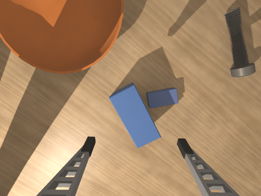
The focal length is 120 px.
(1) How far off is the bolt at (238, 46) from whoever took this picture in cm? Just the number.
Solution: 19.0
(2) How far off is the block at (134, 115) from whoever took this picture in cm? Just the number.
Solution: 17.4
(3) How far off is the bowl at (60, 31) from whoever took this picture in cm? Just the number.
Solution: 19.8
